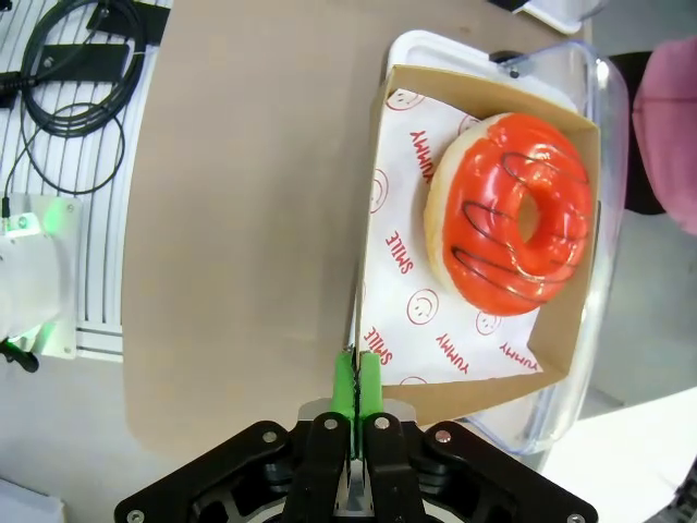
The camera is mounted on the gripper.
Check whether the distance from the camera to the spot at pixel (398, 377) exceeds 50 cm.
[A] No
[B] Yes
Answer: [A] No
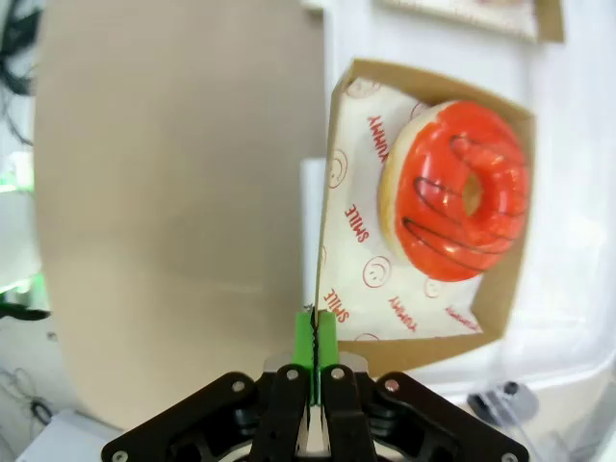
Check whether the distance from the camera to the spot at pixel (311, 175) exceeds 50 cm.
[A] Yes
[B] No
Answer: [B] No
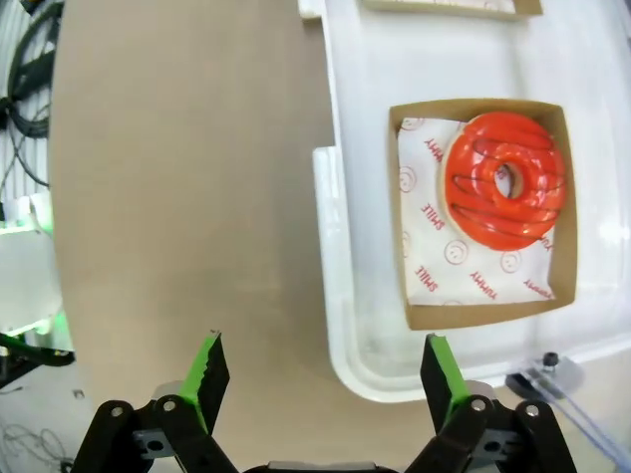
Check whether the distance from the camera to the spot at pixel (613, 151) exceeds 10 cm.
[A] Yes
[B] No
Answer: [A] Yes
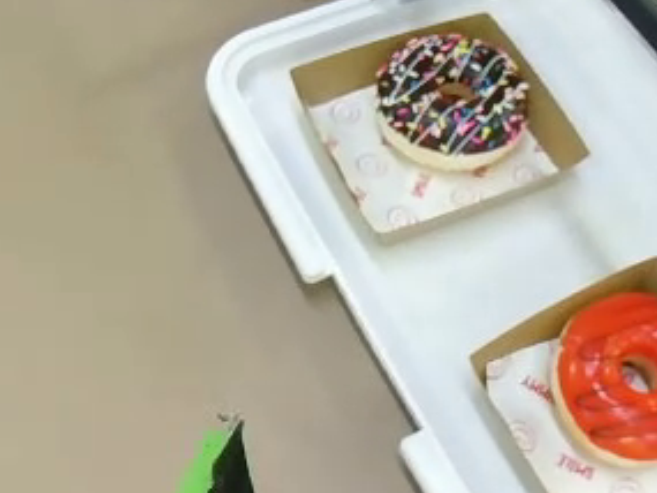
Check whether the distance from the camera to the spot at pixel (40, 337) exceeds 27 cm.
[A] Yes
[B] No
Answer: [A] Yes
